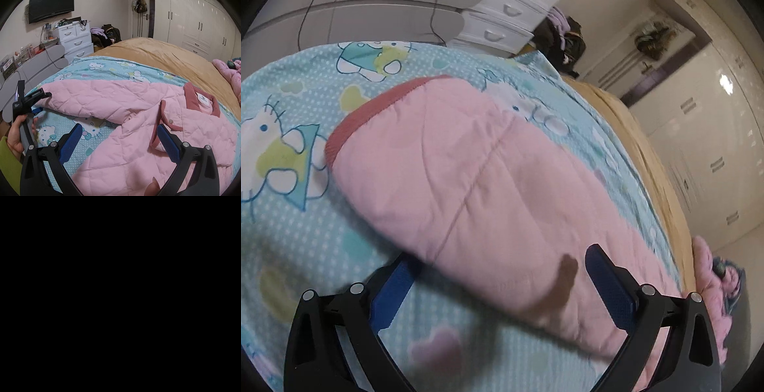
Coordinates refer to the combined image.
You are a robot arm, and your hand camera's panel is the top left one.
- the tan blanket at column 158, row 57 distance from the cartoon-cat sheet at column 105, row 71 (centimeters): 43.7
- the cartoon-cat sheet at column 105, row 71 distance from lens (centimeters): 42.7
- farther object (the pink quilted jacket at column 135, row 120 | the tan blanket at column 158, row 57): tan blanket
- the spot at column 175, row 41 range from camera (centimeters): 167.8
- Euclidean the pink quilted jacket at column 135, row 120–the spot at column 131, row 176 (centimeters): 13.5
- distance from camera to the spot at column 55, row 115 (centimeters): 26.4
